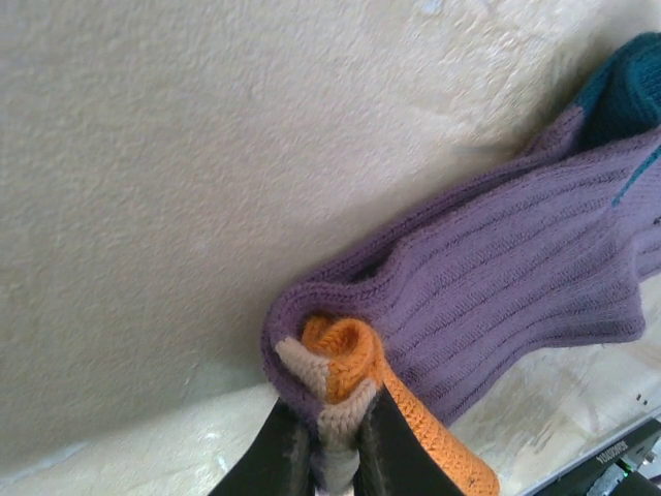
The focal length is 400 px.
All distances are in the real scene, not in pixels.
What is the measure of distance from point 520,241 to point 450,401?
5.8cm

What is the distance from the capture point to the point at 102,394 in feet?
0.26

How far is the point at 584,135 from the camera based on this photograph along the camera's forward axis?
0.361 feet

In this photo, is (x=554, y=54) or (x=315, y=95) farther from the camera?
(x=554, y=54)

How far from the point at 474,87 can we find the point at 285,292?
0.212 ft

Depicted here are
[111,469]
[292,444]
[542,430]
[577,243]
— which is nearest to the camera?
[292,444]

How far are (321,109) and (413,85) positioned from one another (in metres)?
0.02

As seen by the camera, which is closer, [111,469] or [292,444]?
[292,444]

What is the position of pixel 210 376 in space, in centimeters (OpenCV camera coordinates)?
(-2.6, 3.0, 9.0)

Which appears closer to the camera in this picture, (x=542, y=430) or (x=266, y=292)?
(x=266, y=292)

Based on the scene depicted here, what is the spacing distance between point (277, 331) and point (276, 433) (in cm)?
2.2

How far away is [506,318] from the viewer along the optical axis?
4.98 inches

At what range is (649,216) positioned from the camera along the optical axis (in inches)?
5.59

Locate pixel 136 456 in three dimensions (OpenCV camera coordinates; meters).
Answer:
(-0.043, 0.047, 0.090)

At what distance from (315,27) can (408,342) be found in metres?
0.08

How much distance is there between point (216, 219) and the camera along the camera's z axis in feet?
0.25

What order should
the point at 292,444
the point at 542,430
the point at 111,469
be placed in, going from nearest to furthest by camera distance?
1. the point at 292,444
2. the point at 111,469
3. the point at 542,430

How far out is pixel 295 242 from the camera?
0.09m

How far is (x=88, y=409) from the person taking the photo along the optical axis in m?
0.08

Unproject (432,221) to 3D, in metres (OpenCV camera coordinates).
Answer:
(0.026, -0.006, 0.099)

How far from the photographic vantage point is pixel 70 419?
3.06 inches

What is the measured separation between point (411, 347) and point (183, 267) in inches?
2.60

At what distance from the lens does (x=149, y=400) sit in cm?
8.5
